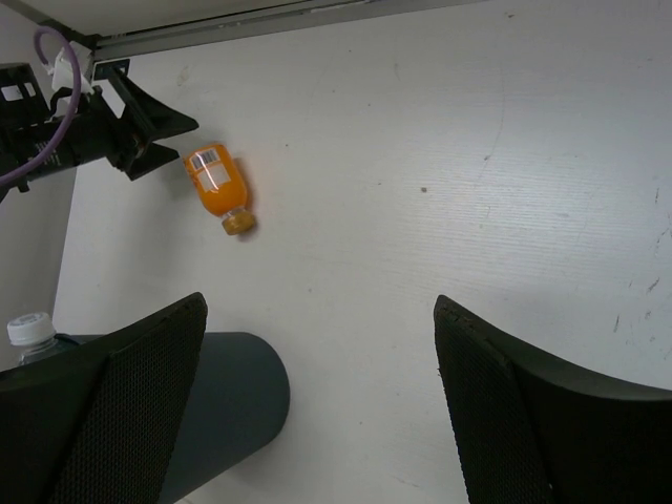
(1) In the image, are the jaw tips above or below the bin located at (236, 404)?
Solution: above
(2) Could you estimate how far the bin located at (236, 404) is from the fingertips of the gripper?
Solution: 32.2 cm
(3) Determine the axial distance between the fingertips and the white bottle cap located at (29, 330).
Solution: 8.2 cm
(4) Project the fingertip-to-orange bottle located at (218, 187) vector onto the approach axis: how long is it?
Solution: 33.3 cm
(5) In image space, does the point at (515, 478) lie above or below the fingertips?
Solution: below
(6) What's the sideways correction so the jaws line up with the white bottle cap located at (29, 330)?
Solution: left by 24.7 cm
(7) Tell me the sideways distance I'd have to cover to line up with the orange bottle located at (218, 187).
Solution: left by 15.1 cm
